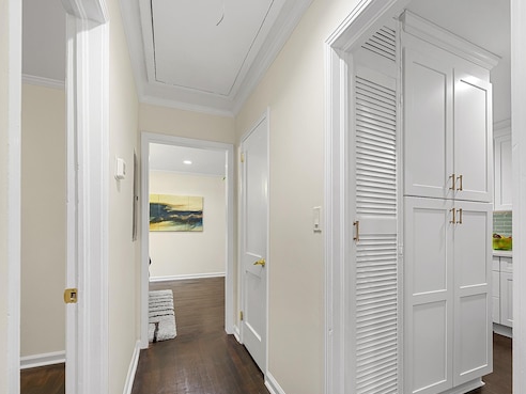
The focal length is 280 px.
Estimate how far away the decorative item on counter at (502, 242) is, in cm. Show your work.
Edge pixels: (492, 241), (512, 241)
Real size ≈ 26.0 cm
Apparent size = 512 - 492 = 20 px
Distance = focal length * real size / apparent size = 280 * 26.0 / 20 = 364.0 cm
